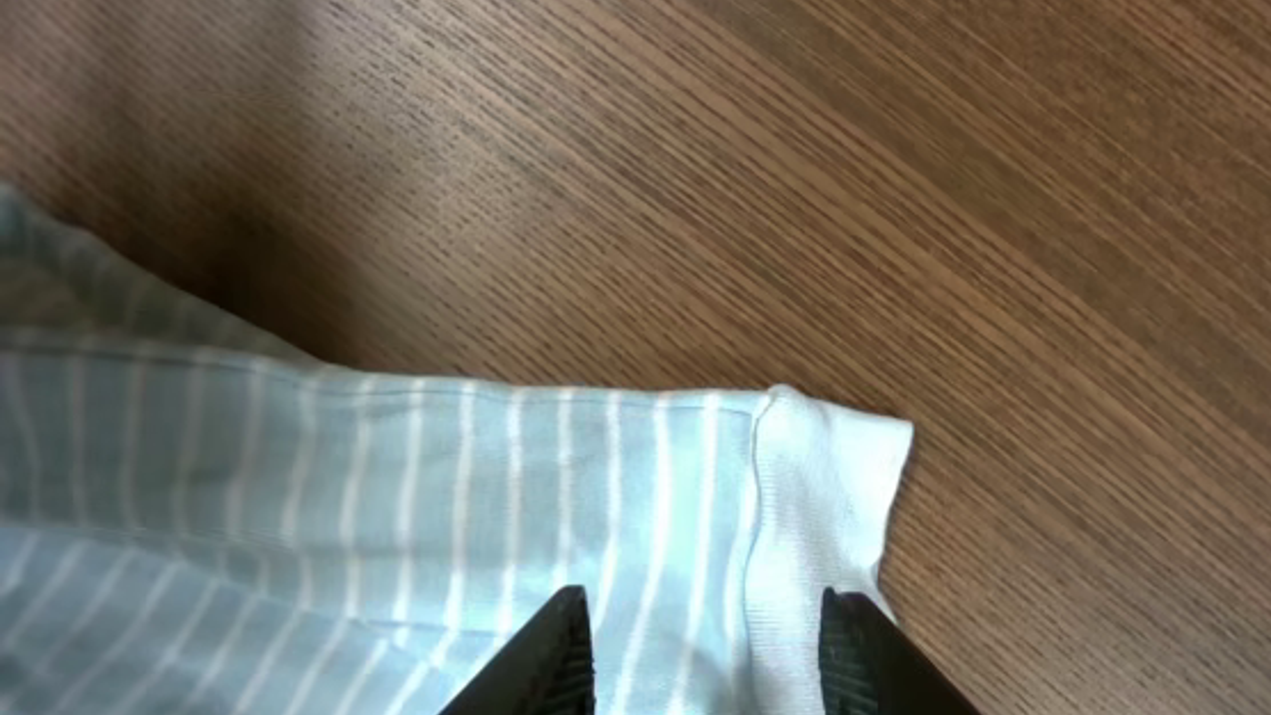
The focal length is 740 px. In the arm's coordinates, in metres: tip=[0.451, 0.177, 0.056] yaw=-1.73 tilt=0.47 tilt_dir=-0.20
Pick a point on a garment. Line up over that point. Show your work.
Garment: at (298, 526)
Going straight down, the gripper lands at: (719, 527)
Gap right in the picture ≈ -0.093 m
Gap up in the picture ≈ -0.002 m
Picture right, in the arm's axes = (cos(yaw), sin(yaw)) = (cos(-1.73), sin(-1.73)) = (-0.159, -0.987)
Picture up, in the arm's axes = (-sin(yaw), cos(yaw)) = (0.987, -0.159)
Move = gap right × picture right + gap up × picture up = -0.093 × (-0.159, -0.987) + (-0.002) × (0.987, -0.159) = (0.013, 0.092) m
Goal = tip + move = (0.451, 0.177) + (0.013, 0.092) = (0.464, 0.269) m
Length of the move = √(0.013² + 0.092²) = 0.093 m
Already lined up (within 0.02 m)? 0.093 ≥ 0.02, so no
